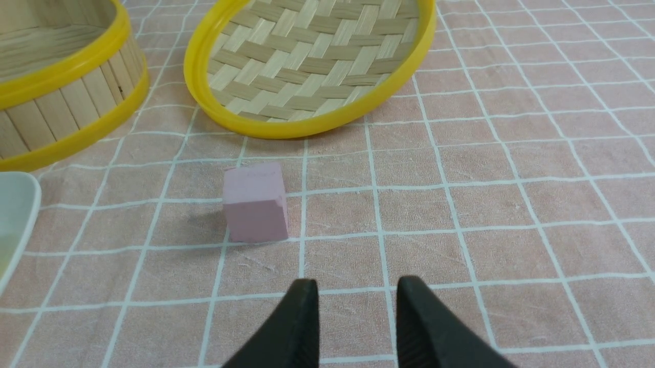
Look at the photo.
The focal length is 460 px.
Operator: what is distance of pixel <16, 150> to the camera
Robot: Roughly 0.334 m
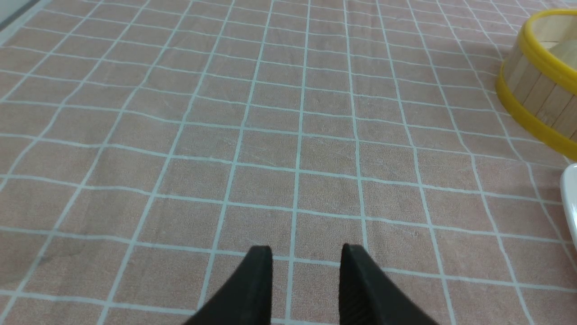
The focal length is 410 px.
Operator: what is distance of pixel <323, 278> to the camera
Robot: Roughly 0.246 m
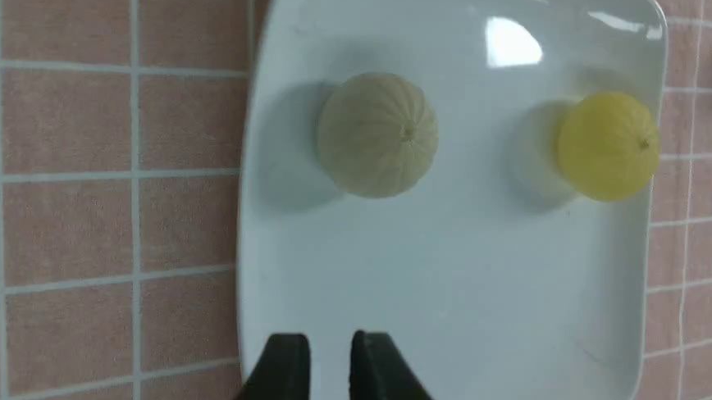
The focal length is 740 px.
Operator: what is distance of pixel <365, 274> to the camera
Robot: Roughly 0.333 m
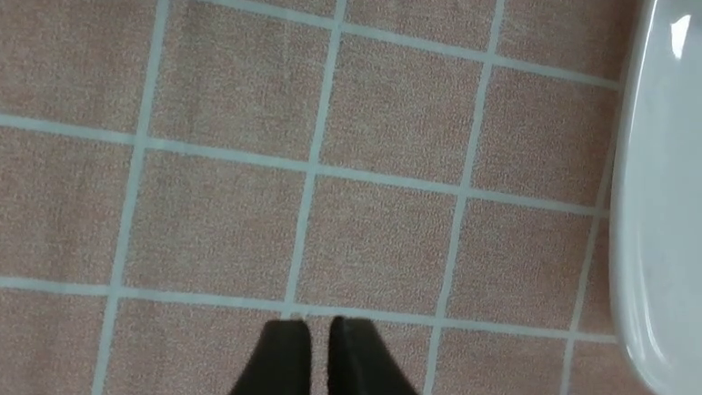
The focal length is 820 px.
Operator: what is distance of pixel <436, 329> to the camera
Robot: Roughly 0.249 m
